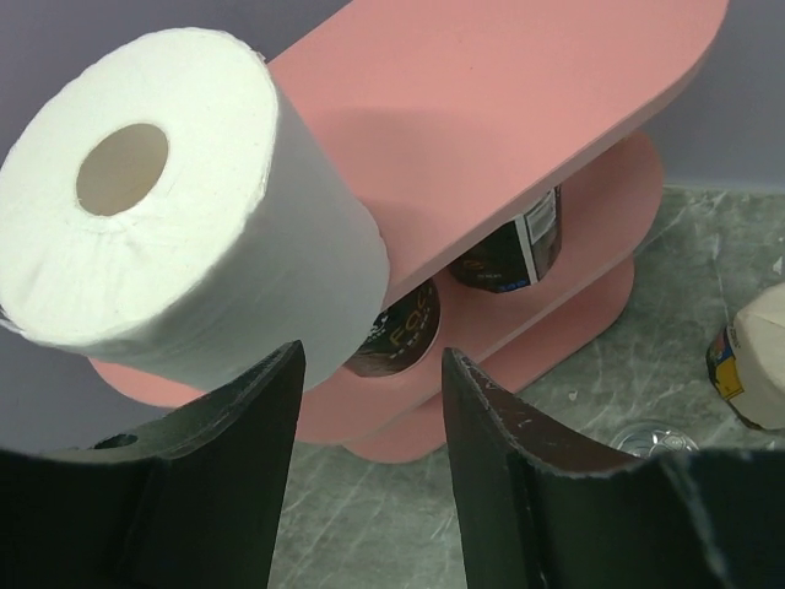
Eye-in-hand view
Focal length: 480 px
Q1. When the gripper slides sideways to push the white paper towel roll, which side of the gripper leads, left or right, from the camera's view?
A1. Left

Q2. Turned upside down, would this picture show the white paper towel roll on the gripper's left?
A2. No

